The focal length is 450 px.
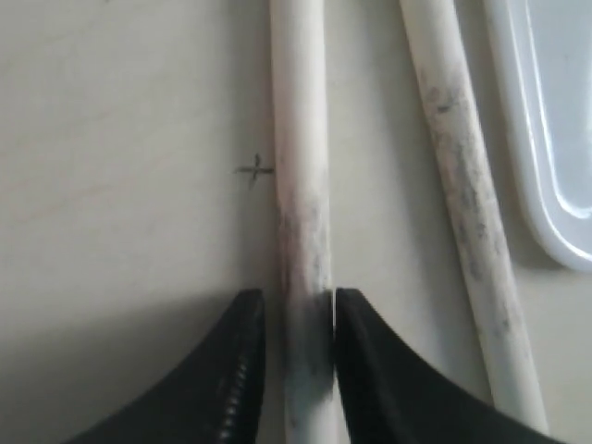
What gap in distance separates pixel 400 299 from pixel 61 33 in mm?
114

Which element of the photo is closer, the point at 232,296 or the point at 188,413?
the point at 188,413

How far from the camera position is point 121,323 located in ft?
0.382

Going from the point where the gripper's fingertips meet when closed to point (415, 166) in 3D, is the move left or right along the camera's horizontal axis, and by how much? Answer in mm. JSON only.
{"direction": "right", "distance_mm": 34}

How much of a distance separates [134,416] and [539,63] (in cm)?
14.3

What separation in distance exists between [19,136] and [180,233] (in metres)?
0.044

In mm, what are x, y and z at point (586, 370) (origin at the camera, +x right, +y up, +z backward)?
(99, -58, -155)

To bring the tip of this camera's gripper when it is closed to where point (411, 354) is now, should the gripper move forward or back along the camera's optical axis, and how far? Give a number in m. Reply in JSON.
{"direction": "back", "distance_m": 0.035}

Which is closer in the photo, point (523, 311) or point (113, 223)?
point (113, 223)

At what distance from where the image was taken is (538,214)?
0.140 meters

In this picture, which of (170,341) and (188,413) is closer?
(188,413)

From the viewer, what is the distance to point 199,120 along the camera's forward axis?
0.119 meters

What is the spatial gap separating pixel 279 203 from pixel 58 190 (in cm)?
5.4

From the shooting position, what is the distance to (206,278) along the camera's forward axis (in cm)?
12.1

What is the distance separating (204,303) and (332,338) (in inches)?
1.37

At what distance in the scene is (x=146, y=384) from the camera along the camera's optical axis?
0.119 meters

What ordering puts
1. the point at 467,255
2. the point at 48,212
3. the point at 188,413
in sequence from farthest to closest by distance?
the point at 467,255 > the point at 48,212 > the point at 188,413

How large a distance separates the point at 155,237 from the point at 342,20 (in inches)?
3.05

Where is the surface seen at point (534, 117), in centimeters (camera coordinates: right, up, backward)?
(7.3, 2.5, -14.0)

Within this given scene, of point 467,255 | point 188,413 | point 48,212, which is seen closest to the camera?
point 188,413

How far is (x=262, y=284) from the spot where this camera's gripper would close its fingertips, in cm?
1.5

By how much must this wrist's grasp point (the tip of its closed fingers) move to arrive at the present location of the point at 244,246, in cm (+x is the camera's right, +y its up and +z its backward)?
(-1.5, 1.9, -0.4)

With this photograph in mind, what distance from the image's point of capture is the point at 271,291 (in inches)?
4.94

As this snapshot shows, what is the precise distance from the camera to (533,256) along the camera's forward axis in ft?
0.483

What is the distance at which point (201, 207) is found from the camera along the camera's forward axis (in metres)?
0.120

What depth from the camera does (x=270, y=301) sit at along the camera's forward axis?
125 millimetres

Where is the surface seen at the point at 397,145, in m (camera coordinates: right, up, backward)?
(0.030, 0.016, -0.133)
